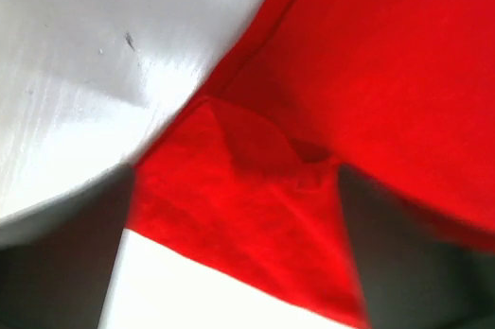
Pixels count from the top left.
In this image, how far are the gripper's fingertips from the red cloth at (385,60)?
[A] 9.0cm
[B] 1.0cm
[C] 4.4cm
[D] 2.1cm

[A]

